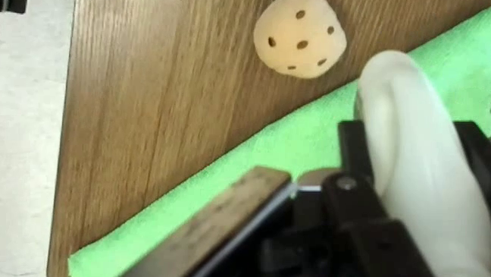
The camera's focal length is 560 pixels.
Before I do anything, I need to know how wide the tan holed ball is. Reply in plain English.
It's about 5.0 cm across.
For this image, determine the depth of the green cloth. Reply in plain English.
Depth: 36.0 cm.
